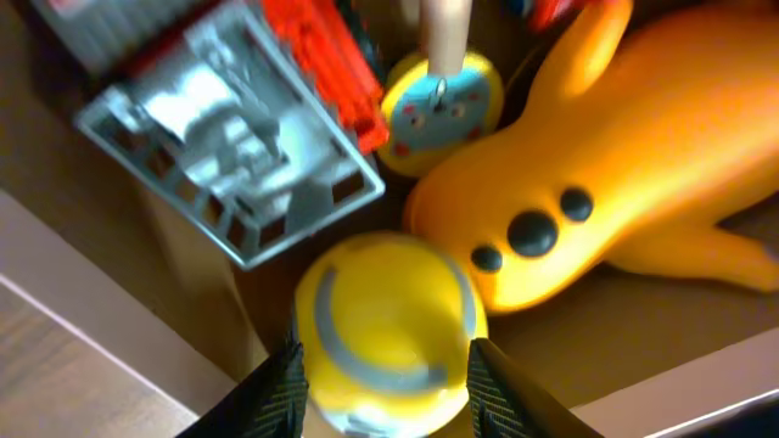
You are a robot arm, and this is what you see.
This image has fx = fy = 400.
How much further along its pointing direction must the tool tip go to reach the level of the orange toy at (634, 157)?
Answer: The orange toy at (634, 157) lies ahead of the gripper tips, along the gripper axis, by 3.4 cm.
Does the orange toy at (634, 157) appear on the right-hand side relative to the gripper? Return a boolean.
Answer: True
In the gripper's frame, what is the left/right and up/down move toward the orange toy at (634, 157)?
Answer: The alignment correction needed for the orange toy at (634, 157) in the gripper's frame is 6.8 cm to the right and 4.0 cm up.
